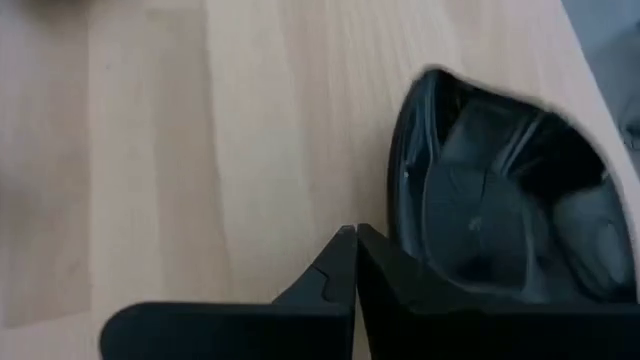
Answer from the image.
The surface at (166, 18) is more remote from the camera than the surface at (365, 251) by 211 millimetres.
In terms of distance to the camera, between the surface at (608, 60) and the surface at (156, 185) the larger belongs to the surface at (608, 60).
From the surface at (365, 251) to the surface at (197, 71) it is 265 millimetres.
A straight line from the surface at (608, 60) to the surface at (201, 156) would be 2340 millimetres long.
